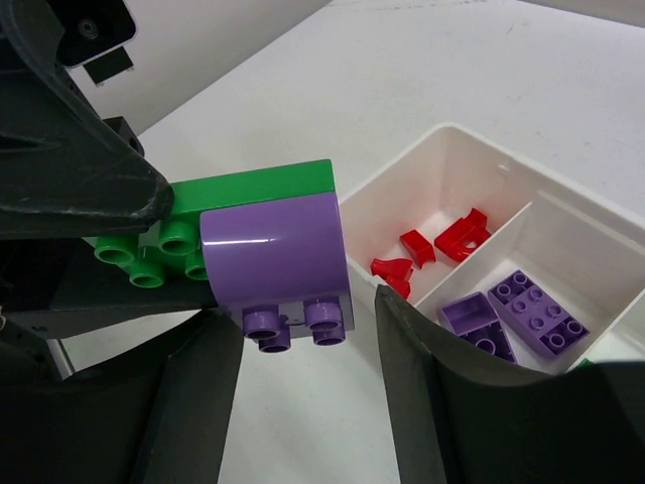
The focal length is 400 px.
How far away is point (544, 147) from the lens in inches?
15.21

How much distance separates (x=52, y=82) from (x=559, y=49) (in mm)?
531

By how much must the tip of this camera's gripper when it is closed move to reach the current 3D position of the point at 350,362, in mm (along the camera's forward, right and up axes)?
(165, 25, -73)

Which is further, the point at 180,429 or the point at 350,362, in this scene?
the point at 350,362

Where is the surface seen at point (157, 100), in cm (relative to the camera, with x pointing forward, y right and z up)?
(62.1, -26.2, 22.7)

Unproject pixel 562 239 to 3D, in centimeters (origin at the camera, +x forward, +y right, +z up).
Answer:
(27.9, 16.8, 0.4)

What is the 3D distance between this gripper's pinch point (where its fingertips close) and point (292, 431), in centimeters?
18.9

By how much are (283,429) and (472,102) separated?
1.260 ft

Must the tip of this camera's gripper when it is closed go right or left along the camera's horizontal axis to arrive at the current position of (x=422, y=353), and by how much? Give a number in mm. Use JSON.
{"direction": "right", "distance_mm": 26}

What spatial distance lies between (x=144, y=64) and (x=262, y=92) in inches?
7.68

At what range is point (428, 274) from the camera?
0.335 m

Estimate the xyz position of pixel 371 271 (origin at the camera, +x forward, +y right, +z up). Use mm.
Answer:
(348, 41, -23)

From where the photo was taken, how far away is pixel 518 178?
279mm

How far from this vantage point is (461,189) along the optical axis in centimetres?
33.8

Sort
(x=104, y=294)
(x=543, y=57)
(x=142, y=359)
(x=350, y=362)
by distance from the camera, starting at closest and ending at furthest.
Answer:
(x=142, y=359), (x=104, y=294), (x=350, y=362), (x=543, y=57)

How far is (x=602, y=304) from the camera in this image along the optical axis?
286 mm

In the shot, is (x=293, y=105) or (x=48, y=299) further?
(x=293, y=105)

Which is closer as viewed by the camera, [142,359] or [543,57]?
[142,359]

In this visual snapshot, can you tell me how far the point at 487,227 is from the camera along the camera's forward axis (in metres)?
0.340

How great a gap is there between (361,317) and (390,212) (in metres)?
0.090

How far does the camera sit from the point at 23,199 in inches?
3.37

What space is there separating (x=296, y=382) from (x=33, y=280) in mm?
224

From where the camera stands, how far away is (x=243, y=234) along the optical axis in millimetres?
90

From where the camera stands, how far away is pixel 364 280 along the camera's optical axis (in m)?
0.254

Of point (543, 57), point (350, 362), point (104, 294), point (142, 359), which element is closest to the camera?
point (142, 359)

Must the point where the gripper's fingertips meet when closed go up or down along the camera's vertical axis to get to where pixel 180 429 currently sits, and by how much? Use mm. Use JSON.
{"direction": "down", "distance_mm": 20}

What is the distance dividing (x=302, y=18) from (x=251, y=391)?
58.3 centimetres
